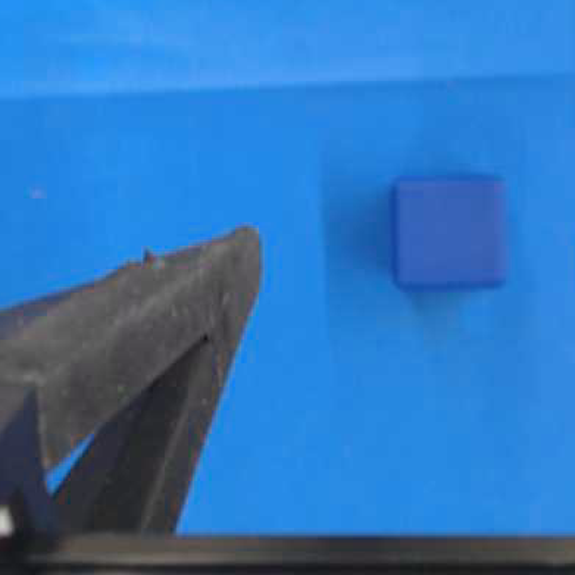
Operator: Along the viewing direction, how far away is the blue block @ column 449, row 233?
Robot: 33.5 centimetres.
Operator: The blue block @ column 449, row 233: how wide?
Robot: 4.1 centimetres.
